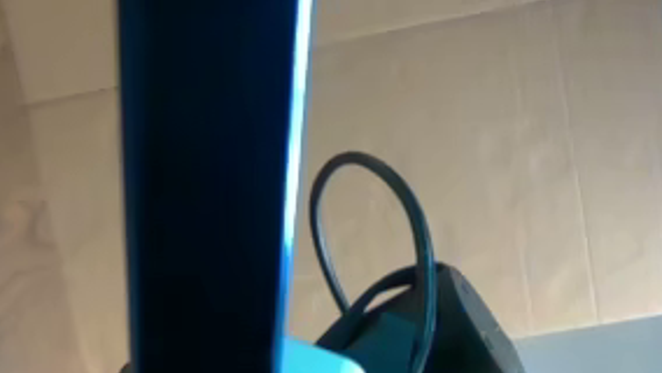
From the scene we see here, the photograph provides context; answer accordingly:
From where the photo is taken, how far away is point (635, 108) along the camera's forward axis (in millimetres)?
982

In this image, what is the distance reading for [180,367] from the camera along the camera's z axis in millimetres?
56

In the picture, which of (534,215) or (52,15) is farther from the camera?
(534,215)

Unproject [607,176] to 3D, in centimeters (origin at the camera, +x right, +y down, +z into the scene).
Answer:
(33.3, -1.5, 99.7)

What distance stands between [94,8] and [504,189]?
56.4cm

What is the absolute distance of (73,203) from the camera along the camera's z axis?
97.1 cm

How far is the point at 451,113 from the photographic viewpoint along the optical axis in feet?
3.189

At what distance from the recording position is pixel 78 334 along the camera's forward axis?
1.005 metres

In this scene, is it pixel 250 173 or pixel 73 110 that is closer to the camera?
pixel 250 173

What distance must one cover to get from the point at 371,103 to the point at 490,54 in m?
0.154

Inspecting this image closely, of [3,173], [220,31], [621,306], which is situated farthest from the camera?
[621,306]

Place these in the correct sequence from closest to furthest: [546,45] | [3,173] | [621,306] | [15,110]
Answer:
[3,173]
[15,110]
[546,45]
[621,306]

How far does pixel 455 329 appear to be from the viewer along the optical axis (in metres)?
0.293

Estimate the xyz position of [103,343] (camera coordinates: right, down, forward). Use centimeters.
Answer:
(-31.1, 21.5, 101.5)

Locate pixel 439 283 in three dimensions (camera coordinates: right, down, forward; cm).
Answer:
(4.0, 3.7, 30.9)

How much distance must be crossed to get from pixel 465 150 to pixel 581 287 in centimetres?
23.0

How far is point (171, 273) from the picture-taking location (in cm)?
5.3

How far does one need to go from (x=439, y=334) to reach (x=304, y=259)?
0.656 metres

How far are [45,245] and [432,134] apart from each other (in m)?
0.507

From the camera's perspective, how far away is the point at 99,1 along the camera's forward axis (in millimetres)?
913

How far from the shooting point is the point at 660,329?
3.779 m

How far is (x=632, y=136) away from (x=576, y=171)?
0.077 meters

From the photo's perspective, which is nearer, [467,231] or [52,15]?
[52,15]
